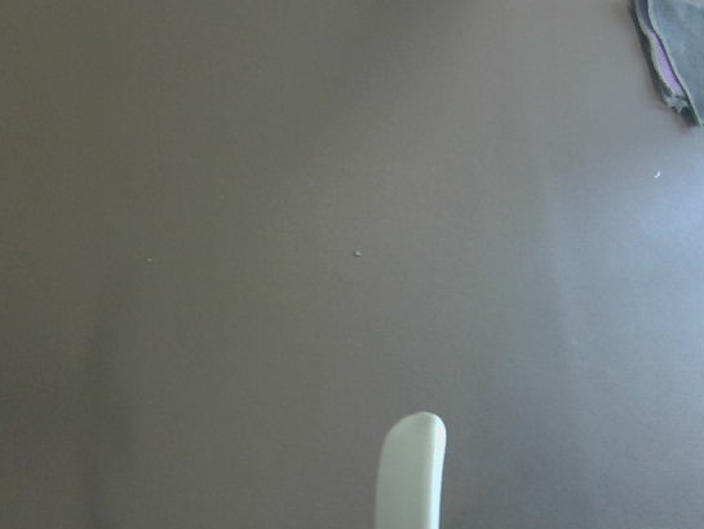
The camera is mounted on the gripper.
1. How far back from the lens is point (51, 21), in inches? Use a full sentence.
The camera is separated from point (51, 21) by 11.8 in.
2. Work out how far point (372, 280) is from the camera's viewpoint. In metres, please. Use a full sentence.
Point (372, 280) lies at roughly 0.325 m from the camera.
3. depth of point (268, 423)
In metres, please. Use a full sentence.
The camera is separated from point (268, 423) by 0.275 m.
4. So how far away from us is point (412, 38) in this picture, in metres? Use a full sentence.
Point (412, 38) has a depth from the camera of 0.404 m.
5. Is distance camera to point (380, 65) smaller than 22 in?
yes
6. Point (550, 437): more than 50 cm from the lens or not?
no
